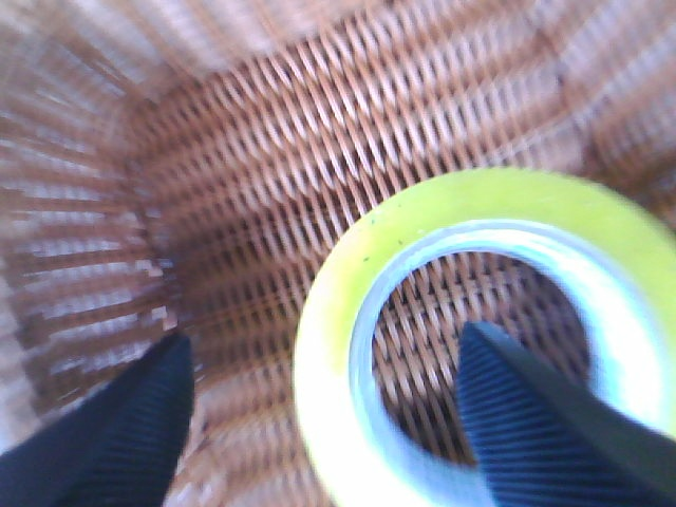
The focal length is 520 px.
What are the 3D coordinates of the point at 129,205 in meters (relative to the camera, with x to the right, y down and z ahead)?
(-0.088, -0.010, 0.218)

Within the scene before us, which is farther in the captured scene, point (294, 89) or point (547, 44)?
point (294, 89)

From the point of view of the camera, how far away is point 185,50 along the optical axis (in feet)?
0.68

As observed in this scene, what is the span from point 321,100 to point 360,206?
0.05 meters

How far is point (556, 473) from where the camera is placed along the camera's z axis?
66 mm

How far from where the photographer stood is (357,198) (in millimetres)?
206

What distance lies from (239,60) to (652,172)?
159 millimetres

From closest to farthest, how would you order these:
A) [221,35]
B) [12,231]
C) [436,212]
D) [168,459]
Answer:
[168,459] < [436,212] < [12,231] < [221,35]

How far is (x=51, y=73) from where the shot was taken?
199 mm

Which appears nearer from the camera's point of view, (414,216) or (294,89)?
(414,216)

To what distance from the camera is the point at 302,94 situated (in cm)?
21.3

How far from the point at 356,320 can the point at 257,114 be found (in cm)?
10.3

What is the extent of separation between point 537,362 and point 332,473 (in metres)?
0.10

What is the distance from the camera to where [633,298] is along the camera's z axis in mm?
146

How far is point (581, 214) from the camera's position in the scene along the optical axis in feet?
0.50

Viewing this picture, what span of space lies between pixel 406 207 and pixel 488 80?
0.08 meters

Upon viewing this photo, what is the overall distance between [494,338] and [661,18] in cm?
12.3

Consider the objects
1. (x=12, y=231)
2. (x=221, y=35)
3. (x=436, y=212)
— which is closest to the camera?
(x=436, y=212)

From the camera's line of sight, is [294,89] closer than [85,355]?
No

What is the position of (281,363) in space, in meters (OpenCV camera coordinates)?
(-0.023, 0.053, 0.205)

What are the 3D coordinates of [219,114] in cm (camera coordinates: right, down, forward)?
(-5.0, -4.8, 21.8)

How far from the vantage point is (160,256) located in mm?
217

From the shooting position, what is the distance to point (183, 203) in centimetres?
21.7
